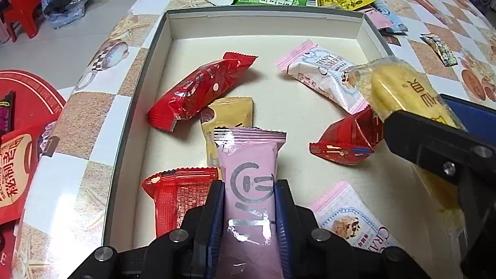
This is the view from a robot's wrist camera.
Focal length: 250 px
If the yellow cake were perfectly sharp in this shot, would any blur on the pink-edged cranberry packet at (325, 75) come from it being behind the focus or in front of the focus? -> Behind the focus.
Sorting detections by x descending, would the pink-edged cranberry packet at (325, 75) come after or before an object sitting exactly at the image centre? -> Before.
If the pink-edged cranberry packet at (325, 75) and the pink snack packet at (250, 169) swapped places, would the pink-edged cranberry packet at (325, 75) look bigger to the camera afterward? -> Yes.
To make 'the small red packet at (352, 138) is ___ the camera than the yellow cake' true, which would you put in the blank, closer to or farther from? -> Farther from.
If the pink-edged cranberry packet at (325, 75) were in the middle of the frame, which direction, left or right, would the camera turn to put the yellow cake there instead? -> Right.
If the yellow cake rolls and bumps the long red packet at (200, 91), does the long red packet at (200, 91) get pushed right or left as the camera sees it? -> Left.
